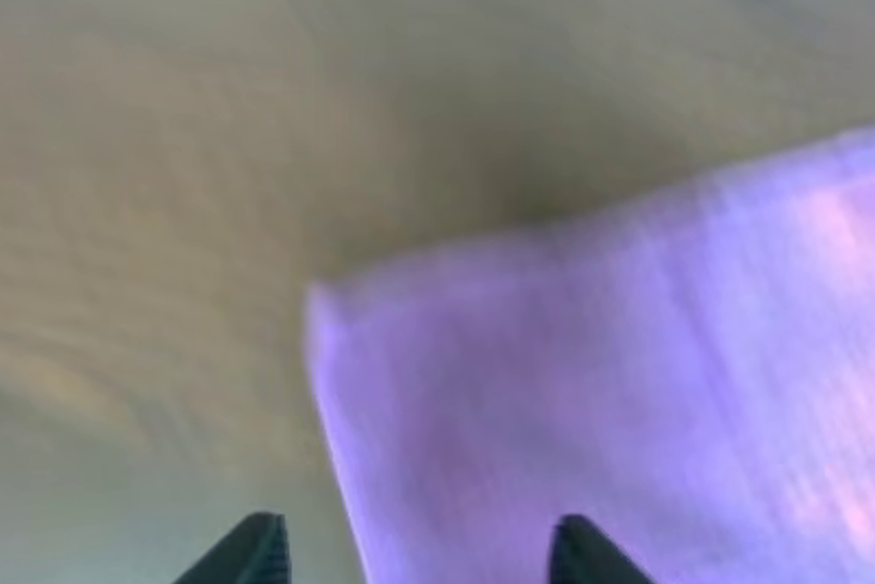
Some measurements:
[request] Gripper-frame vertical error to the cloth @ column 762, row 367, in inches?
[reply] 2.7 in down.
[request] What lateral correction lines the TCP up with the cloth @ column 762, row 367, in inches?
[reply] 5.2 in to the right.
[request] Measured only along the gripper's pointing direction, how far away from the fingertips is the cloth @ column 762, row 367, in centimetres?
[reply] 15.8 cm.
